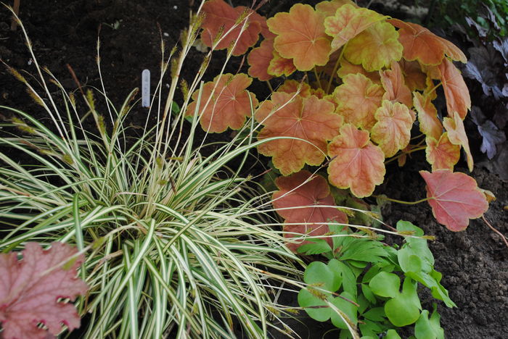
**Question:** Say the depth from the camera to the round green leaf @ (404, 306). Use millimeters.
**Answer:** The camera is 869 mm from the round green leaf @ (404, 306).

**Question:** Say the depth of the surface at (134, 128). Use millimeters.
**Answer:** The camera is 1175 mm from the surface at (134, 128).

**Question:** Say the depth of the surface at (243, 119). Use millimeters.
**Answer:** The camera is 1051 mm from the surface at (243, 119).

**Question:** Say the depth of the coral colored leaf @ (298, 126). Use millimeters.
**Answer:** The camera is 1020 mm from the coral colored leaf @ (298, 126).

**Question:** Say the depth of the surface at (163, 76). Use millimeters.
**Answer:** The camera is 1258 mm from the surface at (163, 76).

